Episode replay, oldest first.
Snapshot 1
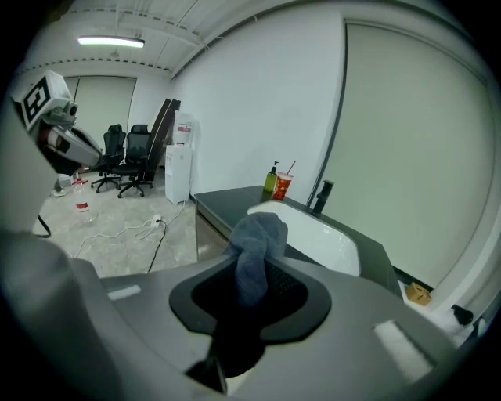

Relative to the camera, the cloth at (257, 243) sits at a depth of 10.1cm.
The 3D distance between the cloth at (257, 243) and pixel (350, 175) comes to 89.0cm.
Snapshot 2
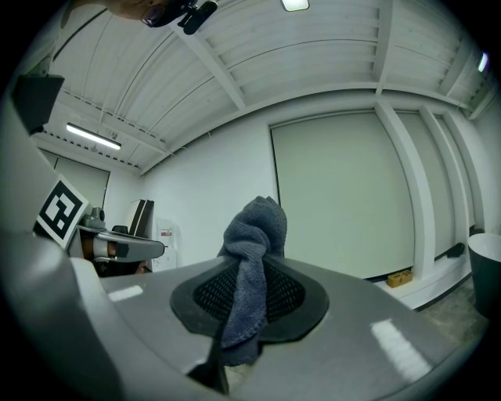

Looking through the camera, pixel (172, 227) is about 158.5cm away.
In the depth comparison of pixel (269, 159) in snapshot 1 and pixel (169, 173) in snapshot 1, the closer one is pixel (269, 159) in snapshot 1.
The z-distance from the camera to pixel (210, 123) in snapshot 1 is 116.0cm.
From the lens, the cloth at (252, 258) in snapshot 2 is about 9.3cm away.
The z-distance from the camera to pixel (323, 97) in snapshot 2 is 105.9cm.
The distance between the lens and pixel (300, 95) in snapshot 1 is 58.6cm.
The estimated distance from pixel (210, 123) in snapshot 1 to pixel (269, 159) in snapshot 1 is 89.3cm.
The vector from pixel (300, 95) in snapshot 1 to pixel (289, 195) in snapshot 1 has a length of 66.3cm.
